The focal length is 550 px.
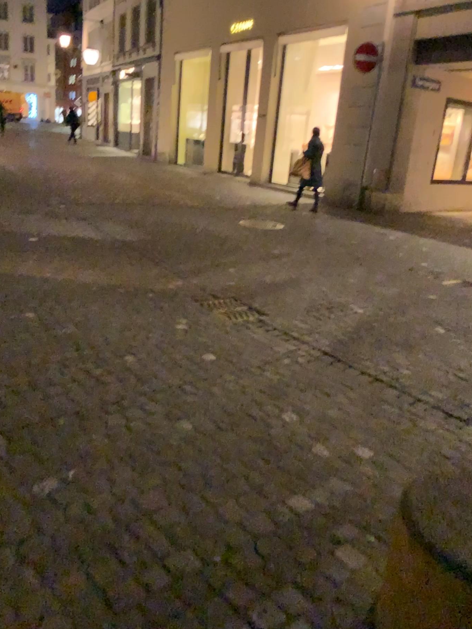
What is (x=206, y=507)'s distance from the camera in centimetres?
197

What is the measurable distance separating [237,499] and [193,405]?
2.52 ft

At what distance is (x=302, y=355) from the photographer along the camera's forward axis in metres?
3.55

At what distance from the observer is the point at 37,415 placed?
248cm

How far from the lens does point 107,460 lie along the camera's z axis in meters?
2.20

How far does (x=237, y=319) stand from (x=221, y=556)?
2498 mm

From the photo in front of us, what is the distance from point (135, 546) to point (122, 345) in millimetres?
1775

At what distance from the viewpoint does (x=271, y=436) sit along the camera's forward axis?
8.24ft

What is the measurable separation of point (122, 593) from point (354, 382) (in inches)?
78.2

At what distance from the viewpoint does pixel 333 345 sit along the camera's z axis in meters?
3.77

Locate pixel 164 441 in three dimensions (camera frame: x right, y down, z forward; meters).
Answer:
(-0.31, 0.55, 2.37)

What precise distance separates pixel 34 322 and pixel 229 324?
52.7 inches

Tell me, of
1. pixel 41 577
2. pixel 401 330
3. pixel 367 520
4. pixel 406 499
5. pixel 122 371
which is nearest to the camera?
pixel 406 499

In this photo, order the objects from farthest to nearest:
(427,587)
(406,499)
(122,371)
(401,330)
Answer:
(401,330) → (122,371) → (406,499) → (427,587)

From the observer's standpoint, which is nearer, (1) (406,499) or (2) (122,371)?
(1) (406,499)

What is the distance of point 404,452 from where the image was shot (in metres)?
2.48

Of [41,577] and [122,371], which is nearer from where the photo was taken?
[41,577]

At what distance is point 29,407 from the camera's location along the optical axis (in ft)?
8.36

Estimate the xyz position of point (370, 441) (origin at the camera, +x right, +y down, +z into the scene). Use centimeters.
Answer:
(62, 59, 256)

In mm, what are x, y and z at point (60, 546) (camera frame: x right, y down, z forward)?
(-549, 725, 1726)

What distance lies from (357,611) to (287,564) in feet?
0.83

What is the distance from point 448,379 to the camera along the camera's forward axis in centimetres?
333
